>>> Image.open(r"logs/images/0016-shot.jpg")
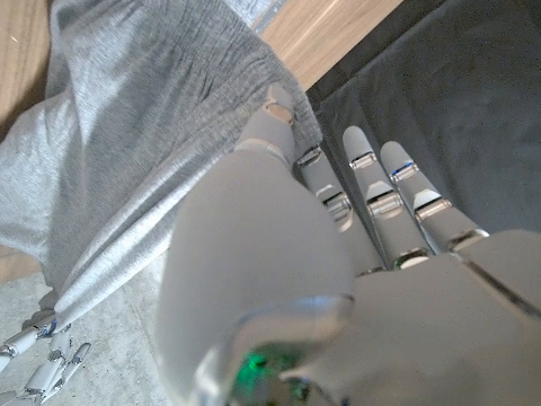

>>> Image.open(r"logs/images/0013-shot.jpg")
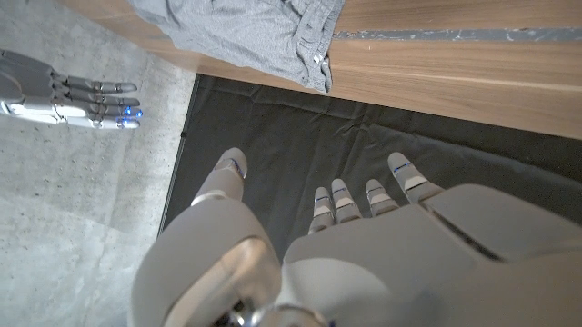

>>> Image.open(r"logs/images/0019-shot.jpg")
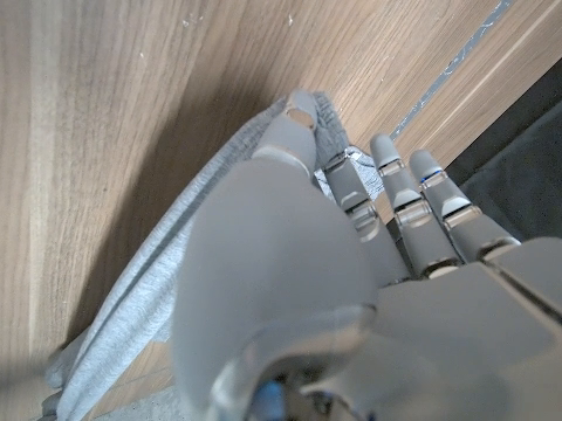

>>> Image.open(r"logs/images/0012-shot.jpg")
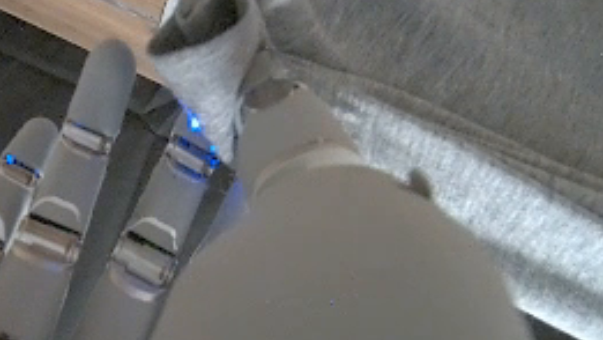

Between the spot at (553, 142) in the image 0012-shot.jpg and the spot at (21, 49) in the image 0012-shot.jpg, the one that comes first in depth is the spot at (553, 142) in the image 0012-shot.jpg.
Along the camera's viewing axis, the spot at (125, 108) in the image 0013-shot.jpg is 0.343 meters out.
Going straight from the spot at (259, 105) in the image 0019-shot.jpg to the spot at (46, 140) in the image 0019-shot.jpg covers 0.148 meters.
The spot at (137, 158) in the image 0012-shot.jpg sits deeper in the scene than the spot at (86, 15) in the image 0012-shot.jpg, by 0.170 meters.
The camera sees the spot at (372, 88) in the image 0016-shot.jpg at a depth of 0.534 meters.
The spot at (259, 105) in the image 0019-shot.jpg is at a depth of 0.240 meters.
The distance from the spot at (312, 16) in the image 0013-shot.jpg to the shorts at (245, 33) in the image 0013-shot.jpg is 0.160 meters.
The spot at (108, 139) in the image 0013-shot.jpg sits 0.793 meters from the camera.
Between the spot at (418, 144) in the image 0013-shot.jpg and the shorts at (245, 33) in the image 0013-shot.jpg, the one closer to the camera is the shorts at (245, 33) in the image 0013-shot.jpg.
